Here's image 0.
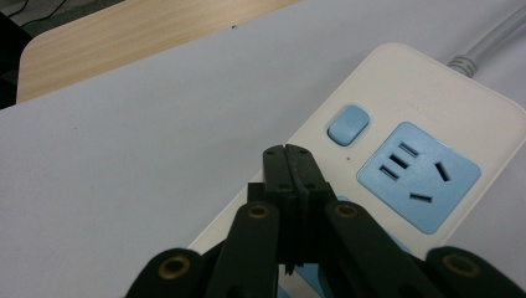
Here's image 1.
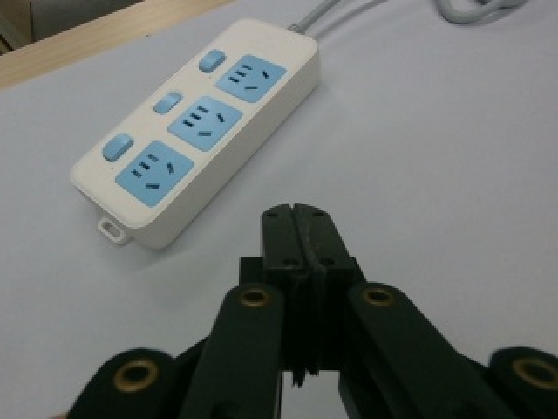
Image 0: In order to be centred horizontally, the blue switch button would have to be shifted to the left.
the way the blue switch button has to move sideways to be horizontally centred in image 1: right.
